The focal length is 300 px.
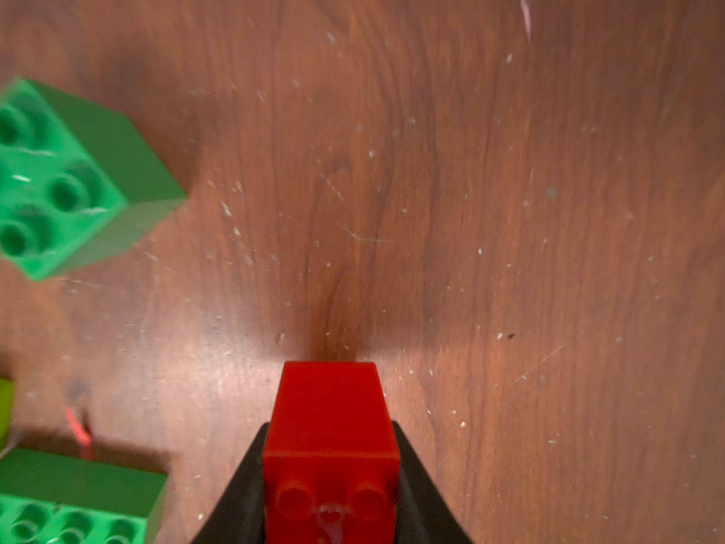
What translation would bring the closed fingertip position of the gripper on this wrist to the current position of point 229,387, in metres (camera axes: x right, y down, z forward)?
(-0.047, -0.004, 0.028)

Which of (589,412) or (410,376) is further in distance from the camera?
(589,412)

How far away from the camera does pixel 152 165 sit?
9.2cm

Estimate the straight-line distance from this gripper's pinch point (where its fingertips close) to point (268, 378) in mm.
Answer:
44

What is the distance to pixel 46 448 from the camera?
11.5 centimetres

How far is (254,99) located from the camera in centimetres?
10.1

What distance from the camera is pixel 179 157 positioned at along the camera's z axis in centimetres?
10.1

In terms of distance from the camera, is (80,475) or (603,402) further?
(603,402)

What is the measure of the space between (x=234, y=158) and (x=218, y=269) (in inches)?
1.52

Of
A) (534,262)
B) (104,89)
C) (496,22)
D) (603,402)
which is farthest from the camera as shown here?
(603,402)

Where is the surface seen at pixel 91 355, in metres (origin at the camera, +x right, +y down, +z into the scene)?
(-0.107, 0.031, 0.110)

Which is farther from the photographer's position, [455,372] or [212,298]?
[455,372]

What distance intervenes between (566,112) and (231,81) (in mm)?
125

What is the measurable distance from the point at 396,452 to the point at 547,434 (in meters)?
0.122

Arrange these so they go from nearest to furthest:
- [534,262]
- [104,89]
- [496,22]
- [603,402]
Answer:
[104,89] → [496,22] → [534,262] → [603,402]

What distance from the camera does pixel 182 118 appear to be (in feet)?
0.322

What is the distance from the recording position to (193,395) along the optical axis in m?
0.121

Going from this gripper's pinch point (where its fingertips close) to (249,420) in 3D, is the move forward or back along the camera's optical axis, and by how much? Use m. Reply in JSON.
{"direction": "forward", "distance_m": 0.033}

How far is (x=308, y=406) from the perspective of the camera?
86 millimetres

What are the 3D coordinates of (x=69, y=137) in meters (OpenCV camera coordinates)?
(-0.071, -0.030, 0.066)

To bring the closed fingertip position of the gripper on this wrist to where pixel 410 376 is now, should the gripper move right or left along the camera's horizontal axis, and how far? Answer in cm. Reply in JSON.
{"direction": "right", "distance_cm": 3.0}

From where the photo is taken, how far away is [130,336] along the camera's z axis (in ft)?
0.364

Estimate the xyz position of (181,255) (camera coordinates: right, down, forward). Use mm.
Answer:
(-69, -6, 108)

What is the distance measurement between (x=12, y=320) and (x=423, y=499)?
151 mm

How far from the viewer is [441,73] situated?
4.41 inches

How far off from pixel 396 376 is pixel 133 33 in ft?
0.499

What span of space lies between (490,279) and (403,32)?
0.094m
